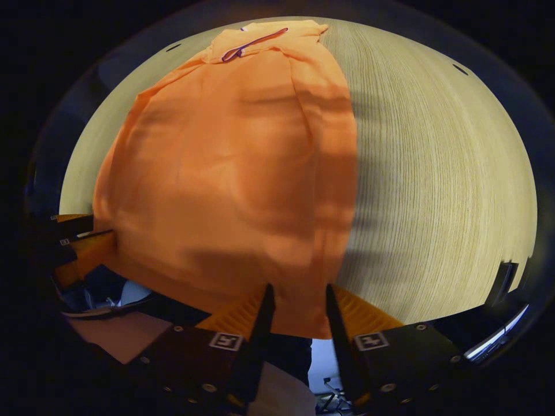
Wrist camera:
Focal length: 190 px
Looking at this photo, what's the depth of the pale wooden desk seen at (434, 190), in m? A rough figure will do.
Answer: It's 0.12 m away.
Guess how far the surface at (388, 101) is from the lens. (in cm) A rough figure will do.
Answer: Roughly 13 cm from the viewpoint.
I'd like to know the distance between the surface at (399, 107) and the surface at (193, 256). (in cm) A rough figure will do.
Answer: It's about 26 cm.
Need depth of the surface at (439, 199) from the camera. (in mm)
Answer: It's roughly 116 mm from the lens.
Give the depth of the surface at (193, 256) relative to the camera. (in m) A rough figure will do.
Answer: The depth is 0.15 m.
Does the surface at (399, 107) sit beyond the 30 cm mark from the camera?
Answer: nope
